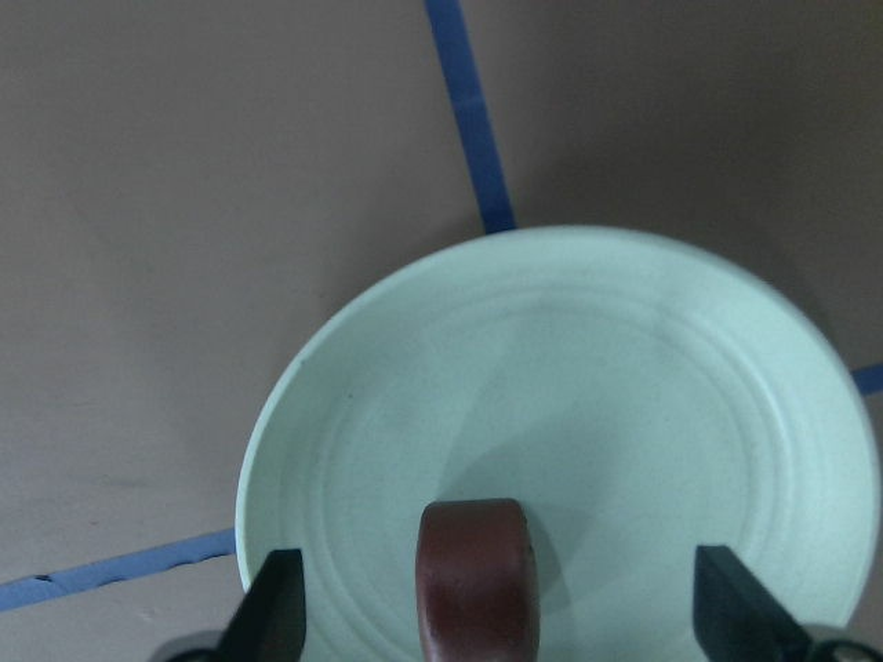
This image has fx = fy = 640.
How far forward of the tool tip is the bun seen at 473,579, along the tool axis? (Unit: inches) The forward offset of the bun seen at 473,579 from the gripper's fingertips along the tool axis is 1.0 in.
